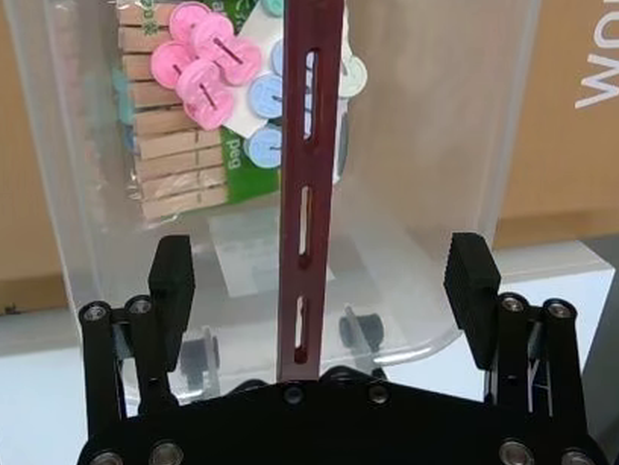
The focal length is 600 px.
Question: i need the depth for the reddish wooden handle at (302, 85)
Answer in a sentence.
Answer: I'd say 194 mm.

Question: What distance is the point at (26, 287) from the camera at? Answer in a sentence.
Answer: It's 405 mm away.

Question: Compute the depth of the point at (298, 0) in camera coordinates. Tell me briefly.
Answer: Maybe 179 mm.

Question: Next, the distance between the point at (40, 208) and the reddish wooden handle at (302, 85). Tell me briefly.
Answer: Just about 255 mm.

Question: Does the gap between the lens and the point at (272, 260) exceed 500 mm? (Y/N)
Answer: N

